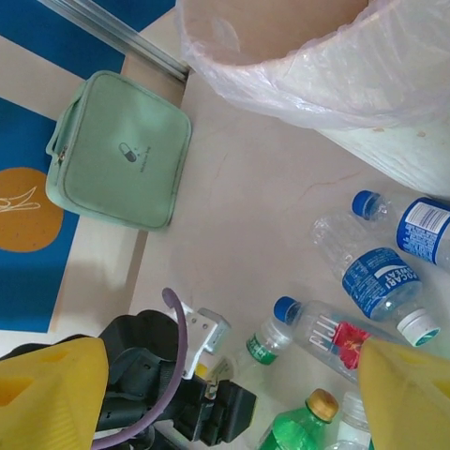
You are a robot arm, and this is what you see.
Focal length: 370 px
If the green bottle at column 297, row 428 must end up exactly halfway across the photo, which way does it travel, right or left?
left
When shrinking the frame from the left edge only, which survives the crop longest, the green bottle at column 297, row 428 or the round white cap at column 418, row 327?
the round white cap
